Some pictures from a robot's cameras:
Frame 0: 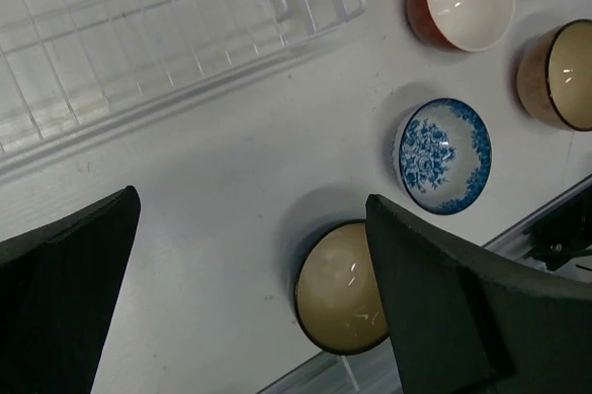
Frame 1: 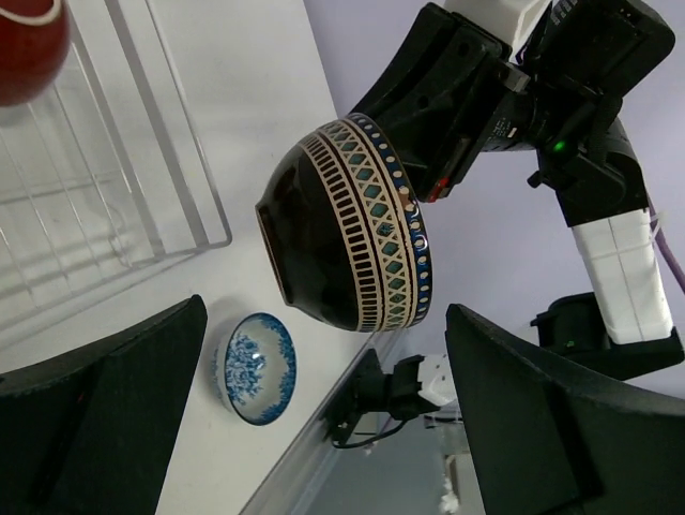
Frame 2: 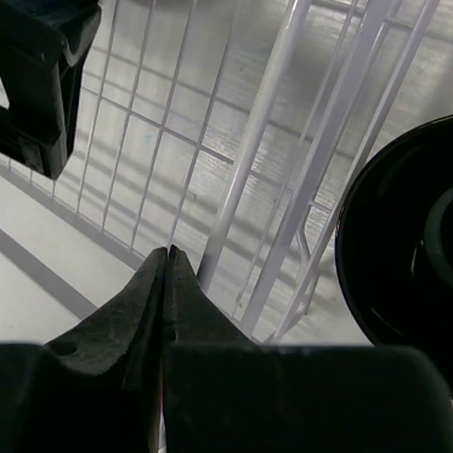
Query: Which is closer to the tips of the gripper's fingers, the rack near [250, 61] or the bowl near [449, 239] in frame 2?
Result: the bowl
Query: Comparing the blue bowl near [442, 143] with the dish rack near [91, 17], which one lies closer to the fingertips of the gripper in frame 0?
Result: the dish rack
